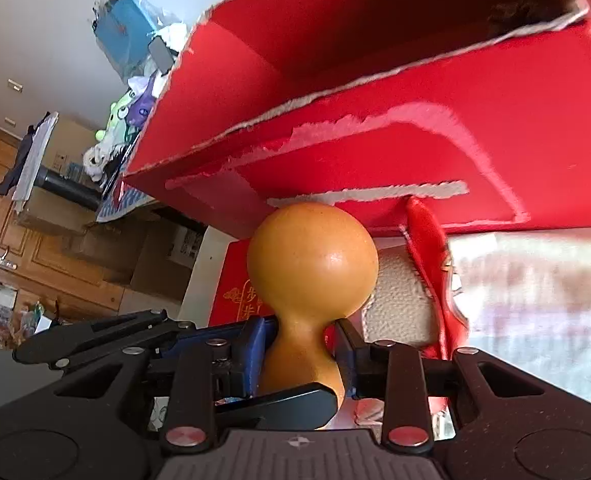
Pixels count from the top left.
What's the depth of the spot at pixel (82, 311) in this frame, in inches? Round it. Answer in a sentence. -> Looking through the camera, the spot at pixel (82, 311) is about 91 in away.
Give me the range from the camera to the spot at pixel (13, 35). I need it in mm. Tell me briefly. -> The depth of the spot at pixel (13, 35) is 935 mm.
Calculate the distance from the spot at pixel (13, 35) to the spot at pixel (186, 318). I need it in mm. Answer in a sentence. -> The 3D distance between the spot at pixel (13, 35) and the spot at pixel (186, 318) comes to 1336 mm.
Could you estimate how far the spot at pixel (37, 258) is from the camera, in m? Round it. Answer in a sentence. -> The spot at pixel (37, 258) is at a depth of 2.11 m.
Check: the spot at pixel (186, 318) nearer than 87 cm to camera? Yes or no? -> Yes.
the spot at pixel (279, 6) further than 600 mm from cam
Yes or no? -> No.
